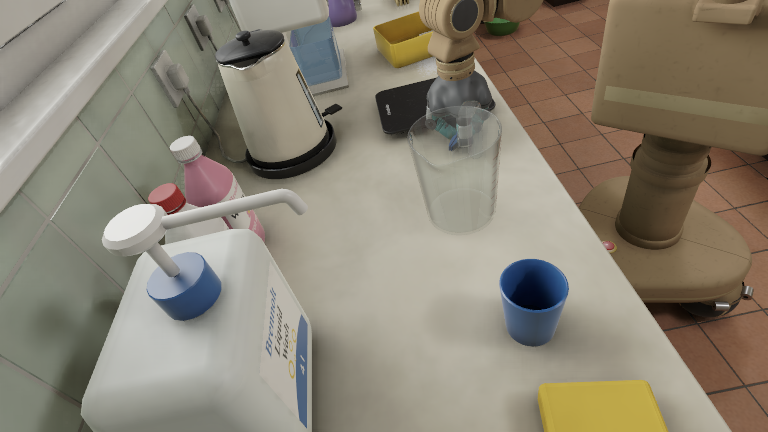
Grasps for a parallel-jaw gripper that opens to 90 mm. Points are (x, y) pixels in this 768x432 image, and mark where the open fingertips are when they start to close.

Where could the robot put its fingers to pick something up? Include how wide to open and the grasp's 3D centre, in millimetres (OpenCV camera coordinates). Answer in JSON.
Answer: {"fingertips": [[489, 295], [577, 307]], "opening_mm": 89, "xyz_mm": [159, 92, 461]}

